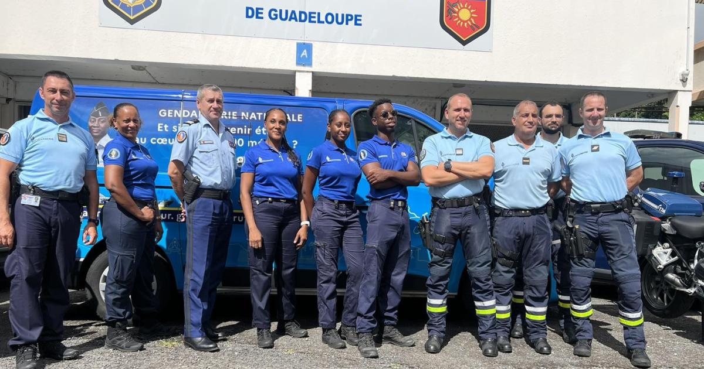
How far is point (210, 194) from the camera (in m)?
3.699
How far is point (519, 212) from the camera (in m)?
3.801
